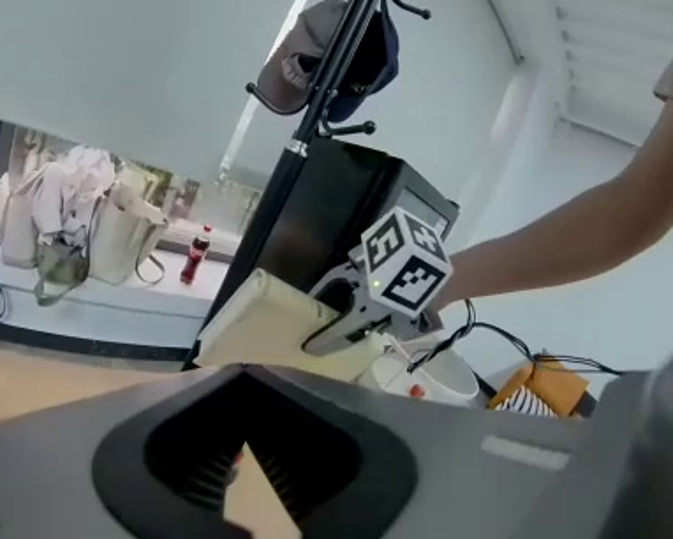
The distance between the camera and pixel (x=307, y=265) comes out to 25.1 inches.
The book at (x=265, y=317) sits 11.7 inches from the camera.
Of pixel (x=462, y=48) and pixel (x=458, y=286), the camera is farther from pixel (x=462, y=48).
Pixel (x=87, y=386) appears at a camera distance of 12.9 inches.
Pixel (x=300, y=83) appears at a camera distance of 17.5 inches.
